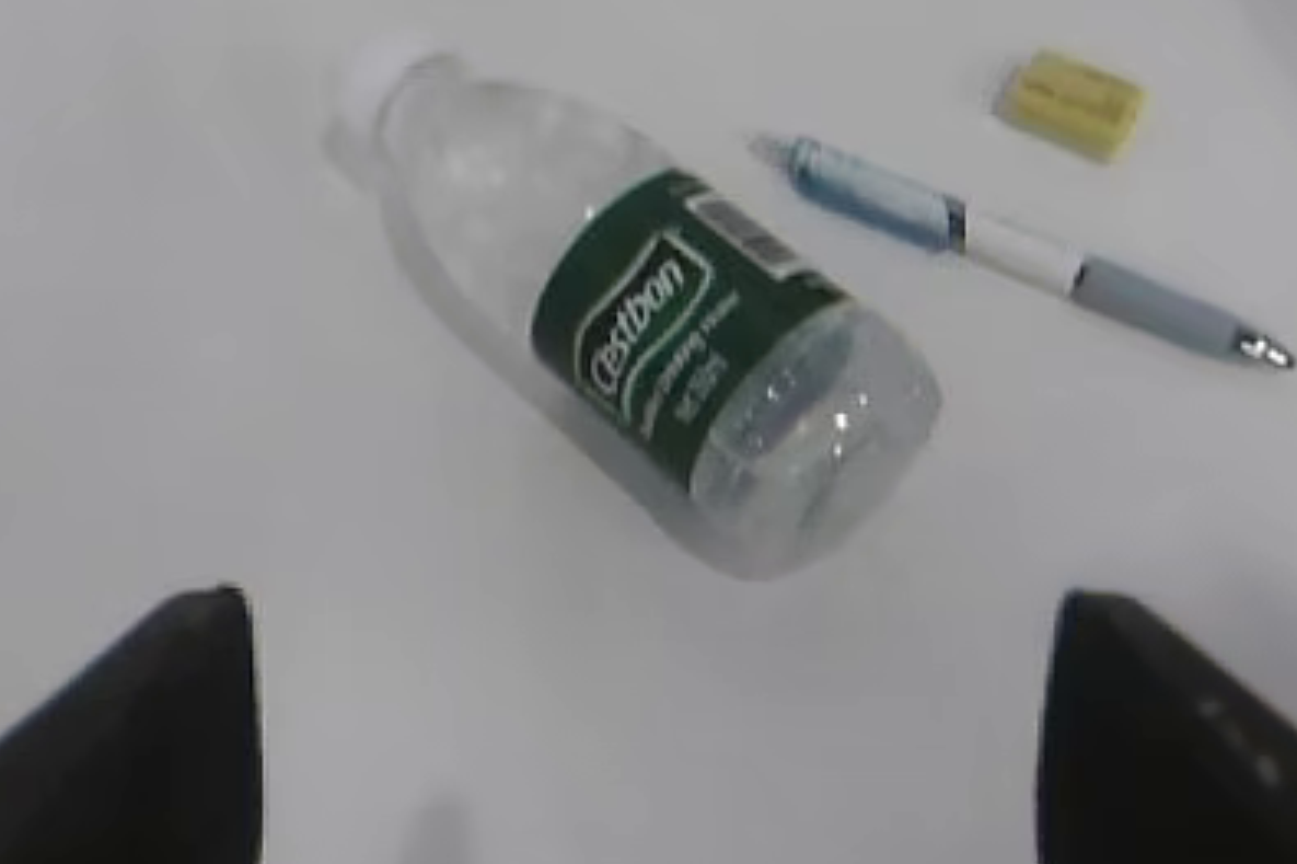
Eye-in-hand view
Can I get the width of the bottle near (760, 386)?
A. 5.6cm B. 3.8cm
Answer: A
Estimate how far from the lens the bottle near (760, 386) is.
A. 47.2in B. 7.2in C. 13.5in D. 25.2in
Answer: C
